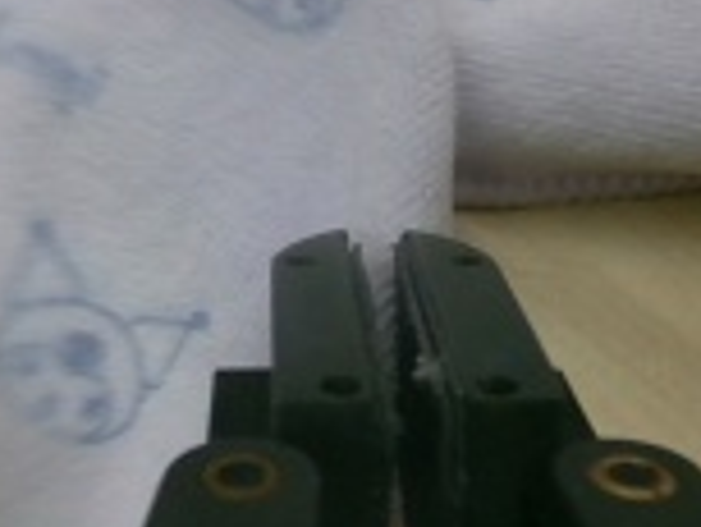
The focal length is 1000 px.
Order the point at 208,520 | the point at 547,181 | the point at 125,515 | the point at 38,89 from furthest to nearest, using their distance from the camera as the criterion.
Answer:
1. the point at 38,89
2. the point at 547,181
3. the point at 125,515
4. the point at 208,520

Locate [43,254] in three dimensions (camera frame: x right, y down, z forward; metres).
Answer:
(-0.046, -0.001, 0.146)

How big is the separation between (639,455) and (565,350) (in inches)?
2.66

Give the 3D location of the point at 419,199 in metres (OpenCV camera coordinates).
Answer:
(0.008, -0.008, 0.123)

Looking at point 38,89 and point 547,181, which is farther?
point 38,89

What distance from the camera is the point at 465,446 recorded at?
7.6 cm

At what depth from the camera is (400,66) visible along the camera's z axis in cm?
13.6

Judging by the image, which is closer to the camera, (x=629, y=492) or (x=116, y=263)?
(x=629, y=492)

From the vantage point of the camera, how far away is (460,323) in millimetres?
87

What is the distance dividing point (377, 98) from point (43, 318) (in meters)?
0.056

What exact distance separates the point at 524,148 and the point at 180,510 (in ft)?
0.271

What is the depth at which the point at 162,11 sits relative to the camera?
6.30 inches

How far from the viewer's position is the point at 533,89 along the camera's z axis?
13.2 centimetres

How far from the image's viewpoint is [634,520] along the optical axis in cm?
6.5

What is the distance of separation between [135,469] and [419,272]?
4.8cm

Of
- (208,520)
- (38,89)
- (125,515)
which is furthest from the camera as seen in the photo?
(38,89)

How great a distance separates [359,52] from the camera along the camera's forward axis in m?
0.142

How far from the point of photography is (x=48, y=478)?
0.408 ft

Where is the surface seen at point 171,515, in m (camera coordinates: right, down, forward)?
(-0.012, 0.017, 0.065)

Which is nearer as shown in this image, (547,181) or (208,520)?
(208,520)

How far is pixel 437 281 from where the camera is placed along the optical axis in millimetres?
95

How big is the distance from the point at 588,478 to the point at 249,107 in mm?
92

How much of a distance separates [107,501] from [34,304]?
0.034 meters
